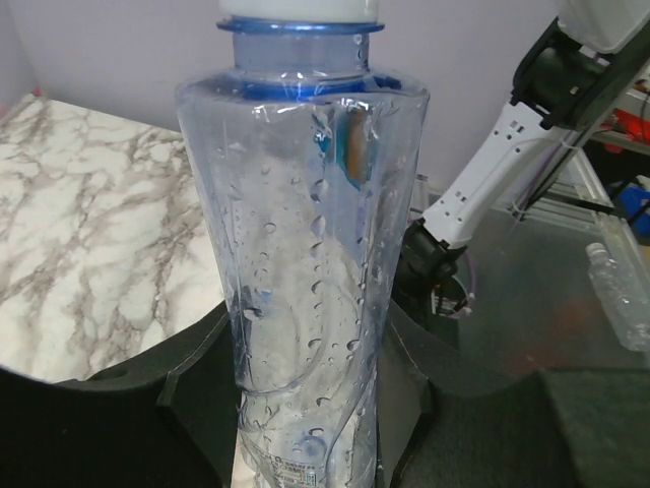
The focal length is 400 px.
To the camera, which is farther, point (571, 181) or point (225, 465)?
point (571, 181)

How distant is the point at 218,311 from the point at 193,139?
0.191ft

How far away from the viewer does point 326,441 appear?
12.4 centimetres

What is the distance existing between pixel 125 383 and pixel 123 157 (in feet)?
2.53

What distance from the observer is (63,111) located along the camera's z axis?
77.6cm

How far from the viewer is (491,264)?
0.76 metres

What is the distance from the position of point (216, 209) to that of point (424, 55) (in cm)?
71.1

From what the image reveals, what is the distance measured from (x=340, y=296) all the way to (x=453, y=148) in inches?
31.38

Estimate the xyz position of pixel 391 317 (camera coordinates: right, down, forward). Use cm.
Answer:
(1.8, 2.0, 11.4)

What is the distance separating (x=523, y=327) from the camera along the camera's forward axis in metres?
0.68

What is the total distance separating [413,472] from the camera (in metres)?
0.07

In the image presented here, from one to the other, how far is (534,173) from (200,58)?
2.304ft

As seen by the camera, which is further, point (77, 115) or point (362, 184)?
point (77, 115)

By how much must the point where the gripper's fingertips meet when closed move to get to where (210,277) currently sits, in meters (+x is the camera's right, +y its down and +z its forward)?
(-0.173, 0.024, 0.461)

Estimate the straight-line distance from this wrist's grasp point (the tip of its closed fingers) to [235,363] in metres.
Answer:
0.04

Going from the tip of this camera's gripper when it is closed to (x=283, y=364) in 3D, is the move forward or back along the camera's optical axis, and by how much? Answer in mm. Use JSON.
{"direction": "back", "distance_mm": 46}

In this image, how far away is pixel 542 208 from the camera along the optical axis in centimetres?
90.4

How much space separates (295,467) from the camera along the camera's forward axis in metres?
0.13

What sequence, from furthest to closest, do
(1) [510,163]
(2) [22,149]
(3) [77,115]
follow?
(3) [77,115], (2) [22,149], (1) [510,163]

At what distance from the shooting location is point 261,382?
4.27 inches

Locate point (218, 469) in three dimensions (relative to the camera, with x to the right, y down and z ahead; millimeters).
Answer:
(-28, 56, 100)

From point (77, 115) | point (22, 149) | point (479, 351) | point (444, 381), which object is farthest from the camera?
point (77, 115)

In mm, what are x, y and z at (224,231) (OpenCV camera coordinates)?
(-22, -4, 86)

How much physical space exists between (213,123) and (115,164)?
74.9 cm

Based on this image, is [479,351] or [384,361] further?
[479,351]

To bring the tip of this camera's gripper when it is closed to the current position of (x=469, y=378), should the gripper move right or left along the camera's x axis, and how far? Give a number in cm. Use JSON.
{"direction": "right", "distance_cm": 3.2}

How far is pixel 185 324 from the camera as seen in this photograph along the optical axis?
55.2 centimetres
